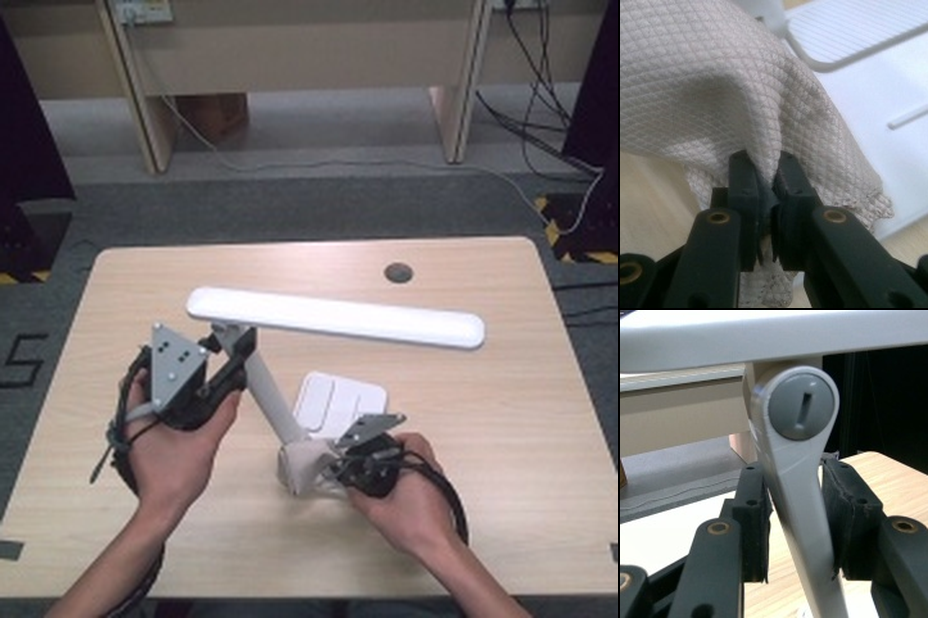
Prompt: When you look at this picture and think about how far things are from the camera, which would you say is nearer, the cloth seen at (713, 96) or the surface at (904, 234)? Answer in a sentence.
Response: In the comparison between the cloth seen at (713, 96) and the surface at (904, 234), the closer to the camera is the cloth seen at (713, 96).

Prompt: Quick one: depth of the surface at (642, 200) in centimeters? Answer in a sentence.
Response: The distance between the camera and the surface at (642, 200) comes out to 12.7 cm.

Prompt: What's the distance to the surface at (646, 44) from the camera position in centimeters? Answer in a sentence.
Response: The camera sees the surface at (646, 44) at a depth of 7.4 cm.

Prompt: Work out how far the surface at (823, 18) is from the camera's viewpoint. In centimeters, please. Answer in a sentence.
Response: In camera coordinates, the surface at (823, 18) has a depth of 15.7 cm.

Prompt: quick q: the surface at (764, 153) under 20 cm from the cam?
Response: Yes

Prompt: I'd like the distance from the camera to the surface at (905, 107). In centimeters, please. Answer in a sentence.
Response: The surface at (905, 107) lies at roughly 14.2 cm from the camera.

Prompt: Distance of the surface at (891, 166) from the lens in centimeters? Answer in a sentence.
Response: From the viewpoint of this photo, the surface at (891, 166) is 13.1 cm away.

